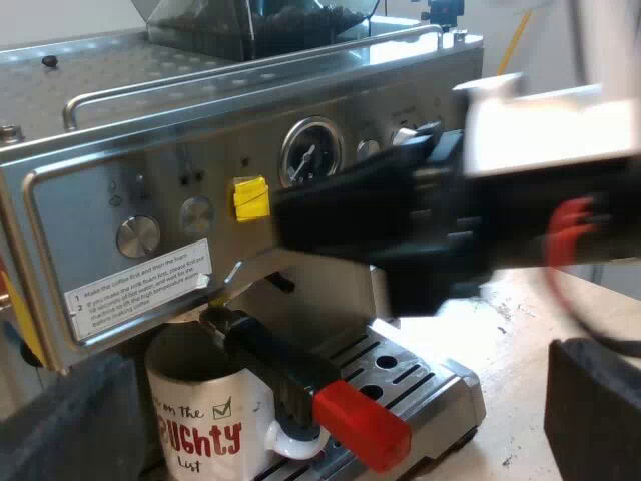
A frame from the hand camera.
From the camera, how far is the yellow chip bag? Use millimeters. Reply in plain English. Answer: I don't see any yellow chip bag in this image.
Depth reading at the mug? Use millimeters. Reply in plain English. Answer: Depth: 379 mm.
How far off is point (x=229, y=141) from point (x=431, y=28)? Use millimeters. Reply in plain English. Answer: Somewhere around 177 mm.
